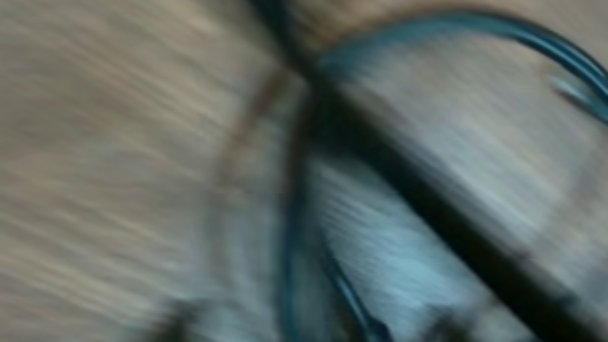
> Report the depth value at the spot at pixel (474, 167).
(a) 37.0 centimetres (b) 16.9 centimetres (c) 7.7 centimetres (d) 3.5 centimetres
b
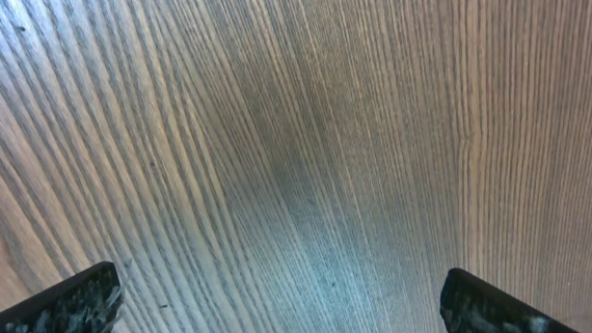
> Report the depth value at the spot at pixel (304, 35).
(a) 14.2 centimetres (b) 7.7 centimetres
a
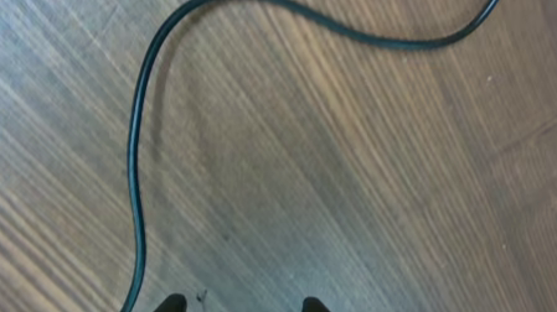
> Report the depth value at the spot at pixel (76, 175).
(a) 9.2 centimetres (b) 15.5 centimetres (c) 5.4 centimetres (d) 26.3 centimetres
b
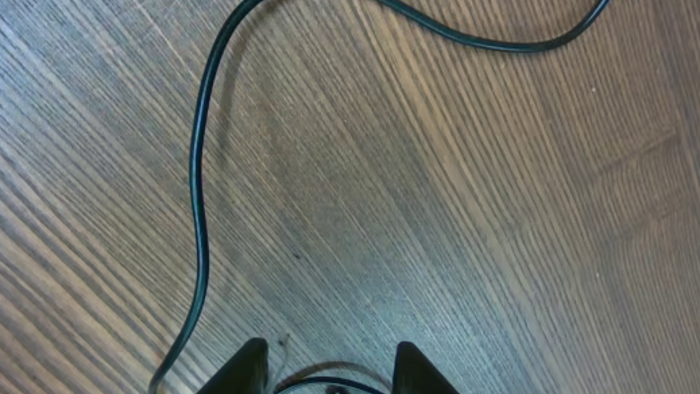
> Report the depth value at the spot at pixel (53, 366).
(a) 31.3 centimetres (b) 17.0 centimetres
b
